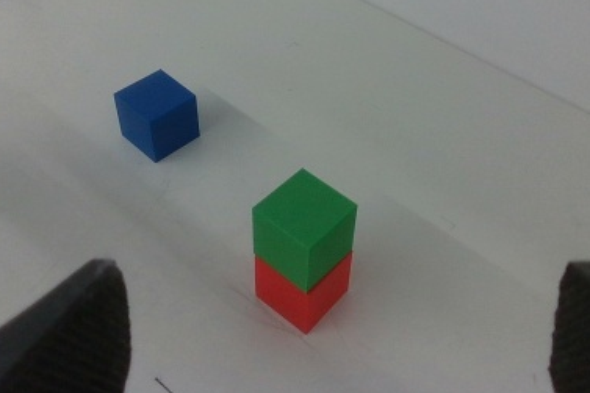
The green cube seen at 302,215 is approximately 6.8 centimetres in width.
